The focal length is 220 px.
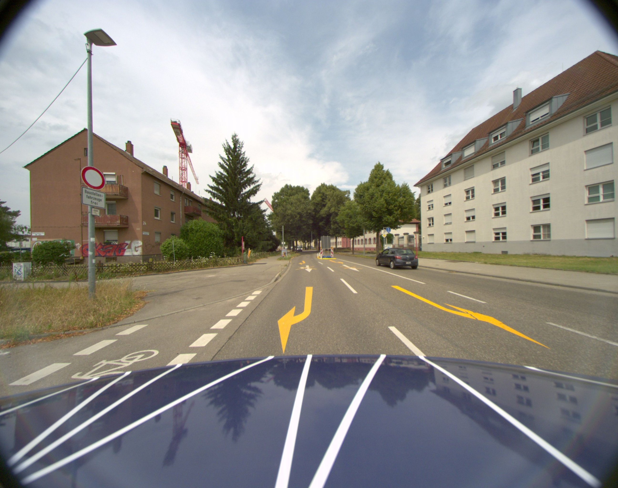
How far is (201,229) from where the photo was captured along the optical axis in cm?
2569

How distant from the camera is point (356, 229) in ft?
110

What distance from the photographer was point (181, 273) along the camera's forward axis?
13.9 meters

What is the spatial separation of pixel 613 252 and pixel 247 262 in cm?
2787

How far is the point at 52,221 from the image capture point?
20.2 meters

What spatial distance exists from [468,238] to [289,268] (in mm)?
24856

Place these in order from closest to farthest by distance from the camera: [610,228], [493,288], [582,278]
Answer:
[493,288]
[582,278]
[610,228]

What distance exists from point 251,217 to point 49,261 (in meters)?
19.7

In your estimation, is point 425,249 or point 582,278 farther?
point 425,249

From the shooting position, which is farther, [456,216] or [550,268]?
[456,216]

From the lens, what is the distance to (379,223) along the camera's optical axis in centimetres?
2465

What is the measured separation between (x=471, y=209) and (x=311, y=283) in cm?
2775

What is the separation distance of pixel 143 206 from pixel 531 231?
124 ft

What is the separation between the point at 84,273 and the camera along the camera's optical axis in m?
11.8

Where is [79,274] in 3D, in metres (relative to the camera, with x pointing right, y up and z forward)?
(-12.74, -1.55, 11.98)

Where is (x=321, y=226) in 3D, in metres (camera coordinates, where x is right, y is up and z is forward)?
(2.80, 5.07, 55.34)

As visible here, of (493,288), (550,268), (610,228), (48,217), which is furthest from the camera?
(48,217)

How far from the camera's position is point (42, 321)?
4591 millimetres

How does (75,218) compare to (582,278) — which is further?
(75,218)

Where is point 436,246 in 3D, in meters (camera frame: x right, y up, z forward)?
(19.62, 0.08, 33.77)

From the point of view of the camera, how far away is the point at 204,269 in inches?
607

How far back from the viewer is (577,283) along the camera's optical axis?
868cm

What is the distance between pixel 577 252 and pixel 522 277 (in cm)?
1327
